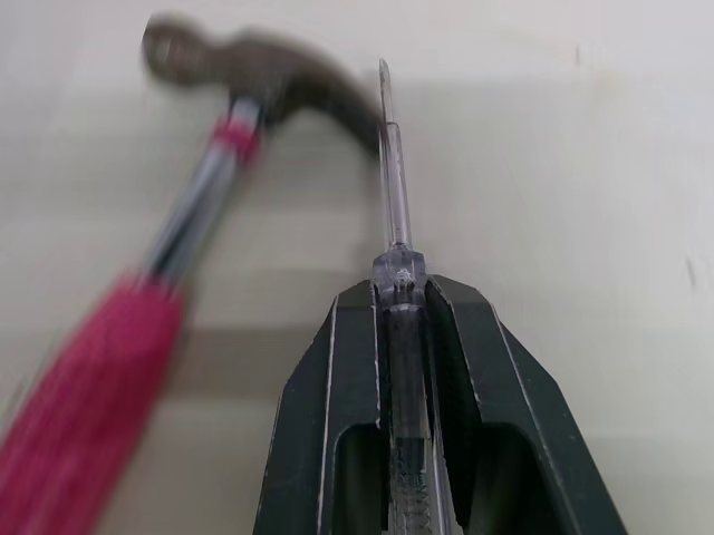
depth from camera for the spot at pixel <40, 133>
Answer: 0.125 metres.
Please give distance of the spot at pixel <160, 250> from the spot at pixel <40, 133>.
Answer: 0.061 metres.
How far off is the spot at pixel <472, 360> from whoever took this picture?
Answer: 0.065 metres.
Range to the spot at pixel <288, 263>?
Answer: 0.105 metres.
